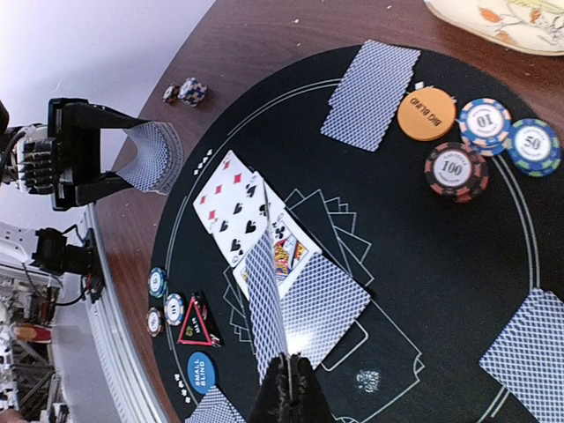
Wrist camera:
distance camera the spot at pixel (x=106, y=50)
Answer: Relative to the camera, the spot at pixel (x=106, y=50) sits at a depth of 52.2 cm.
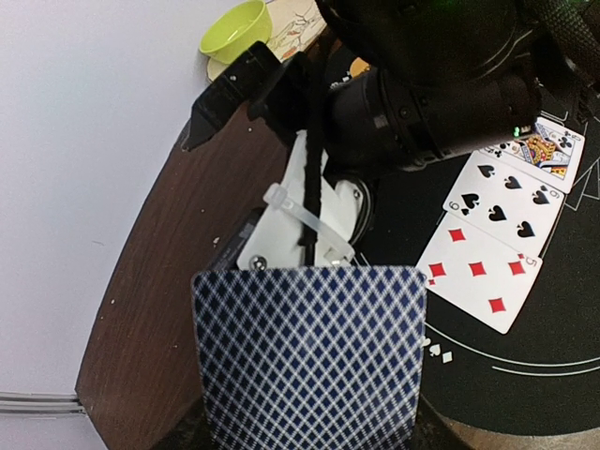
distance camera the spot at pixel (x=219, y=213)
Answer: Relative to the camera, the spot at pixel (x=219, y=213) sits at a depth of 34.0 cm.
